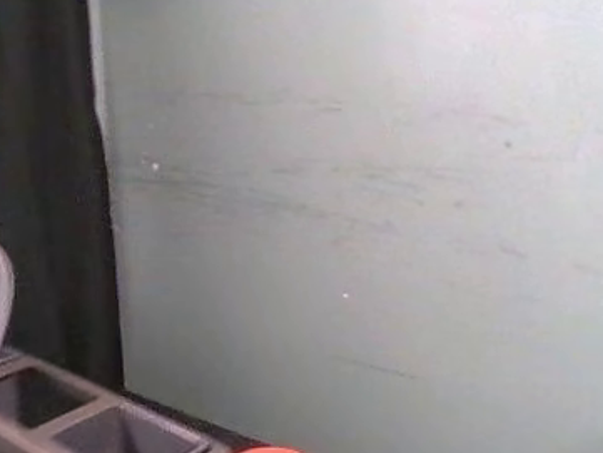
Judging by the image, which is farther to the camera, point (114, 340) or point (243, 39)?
point (114, 340)

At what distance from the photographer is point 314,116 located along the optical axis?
84.0 centimetres

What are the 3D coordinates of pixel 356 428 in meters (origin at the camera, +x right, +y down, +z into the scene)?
(0.074, 0.277, 0.906)

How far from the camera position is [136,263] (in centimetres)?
105.0

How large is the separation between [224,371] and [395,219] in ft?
1.235

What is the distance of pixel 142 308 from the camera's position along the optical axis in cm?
106.4

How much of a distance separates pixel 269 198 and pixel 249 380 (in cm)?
28.6

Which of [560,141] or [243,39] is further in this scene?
[243,39]

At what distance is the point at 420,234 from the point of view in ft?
2.641

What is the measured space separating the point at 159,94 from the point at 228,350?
15.59 inches

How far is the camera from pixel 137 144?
99.5 cm

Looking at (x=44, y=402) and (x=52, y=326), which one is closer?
(x=44, y=402)

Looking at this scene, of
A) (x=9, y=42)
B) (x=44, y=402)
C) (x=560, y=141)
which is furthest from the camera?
(x=9, y=42)

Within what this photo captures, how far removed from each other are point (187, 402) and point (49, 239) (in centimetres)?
34.6

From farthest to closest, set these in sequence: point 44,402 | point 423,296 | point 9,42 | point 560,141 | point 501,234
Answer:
point 9,42, point 423,296, point 501,234, point 560,141, point 44,402

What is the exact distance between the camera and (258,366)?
96.9 cm

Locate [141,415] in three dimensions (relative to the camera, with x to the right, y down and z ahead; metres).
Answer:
(-0.081, 0.095, 0.321)

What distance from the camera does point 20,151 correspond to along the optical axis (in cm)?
95.8

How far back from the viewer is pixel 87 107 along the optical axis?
97.8 cm

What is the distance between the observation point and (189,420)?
62.8cm

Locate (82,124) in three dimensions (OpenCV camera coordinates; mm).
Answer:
(-333, -155, 975)

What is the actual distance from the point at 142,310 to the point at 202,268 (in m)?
0.160

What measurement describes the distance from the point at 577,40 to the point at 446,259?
26.7 centimetres
